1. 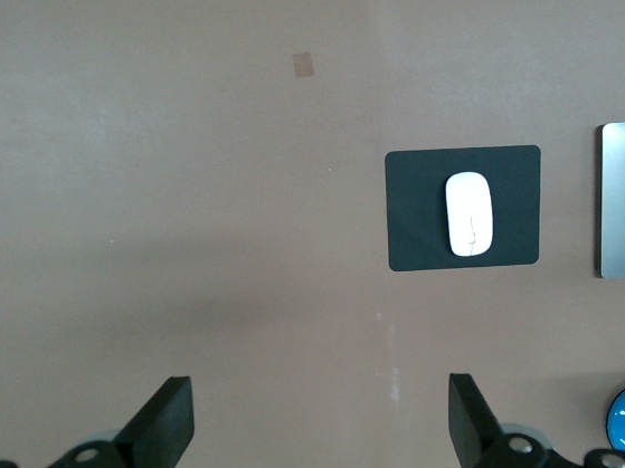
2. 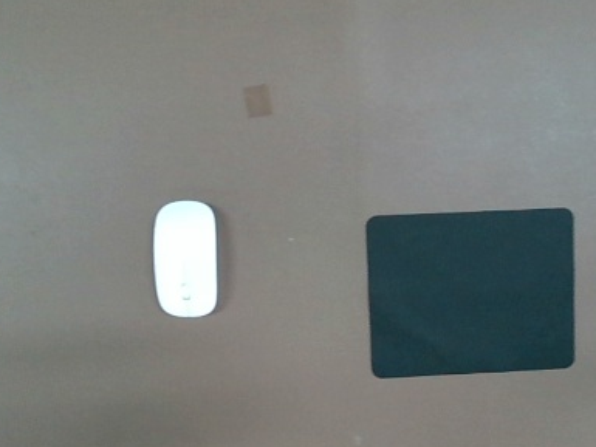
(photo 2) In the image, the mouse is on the left.
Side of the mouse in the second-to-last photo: right.
